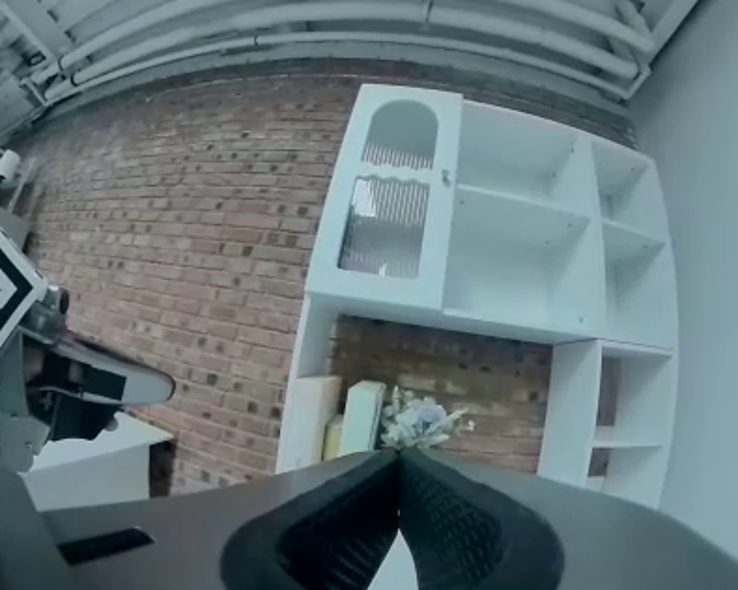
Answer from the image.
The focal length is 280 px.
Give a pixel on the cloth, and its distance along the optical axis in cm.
I can't tell, because I don't see any cloth.
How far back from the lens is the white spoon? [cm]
I can't see the white spoon here.
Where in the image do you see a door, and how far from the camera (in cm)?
x=393, y=208, 65cm
